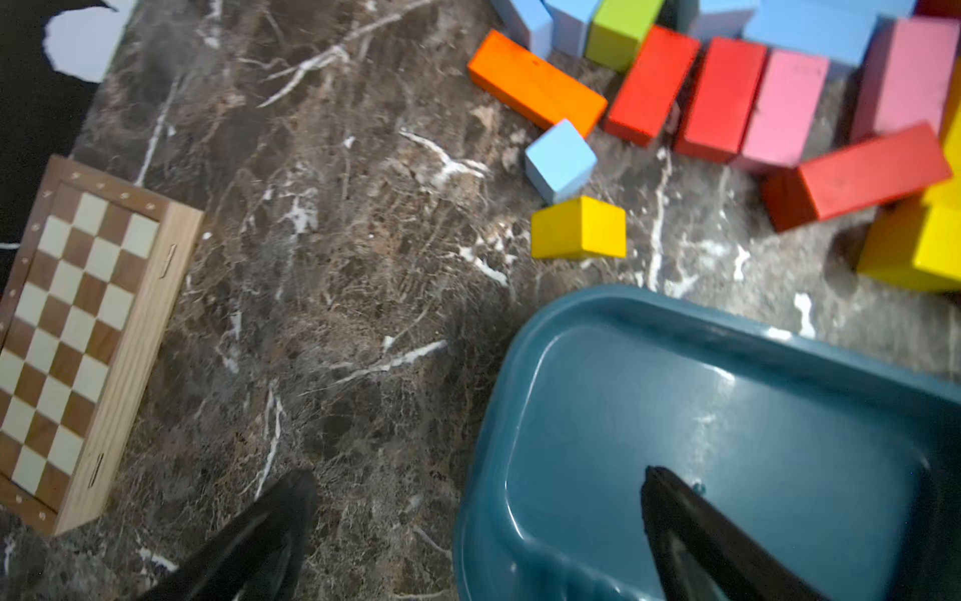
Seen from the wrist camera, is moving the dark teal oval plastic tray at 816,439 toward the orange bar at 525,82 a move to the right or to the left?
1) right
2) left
2
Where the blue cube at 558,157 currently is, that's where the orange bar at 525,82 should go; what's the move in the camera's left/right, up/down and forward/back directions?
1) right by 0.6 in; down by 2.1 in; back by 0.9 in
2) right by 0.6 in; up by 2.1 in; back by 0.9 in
1
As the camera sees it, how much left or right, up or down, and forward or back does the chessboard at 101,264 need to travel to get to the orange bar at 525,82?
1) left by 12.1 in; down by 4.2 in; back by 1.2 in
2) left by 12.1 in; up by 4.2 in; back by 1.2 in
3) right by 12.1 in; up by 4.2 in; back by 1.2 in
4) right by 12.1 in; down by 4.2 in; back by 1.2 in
3
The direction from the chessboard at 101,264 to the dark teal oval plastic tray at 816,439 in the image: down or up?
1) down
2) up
1
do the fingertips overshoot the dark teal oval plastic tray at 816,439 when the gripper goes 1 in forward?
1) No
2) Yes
1
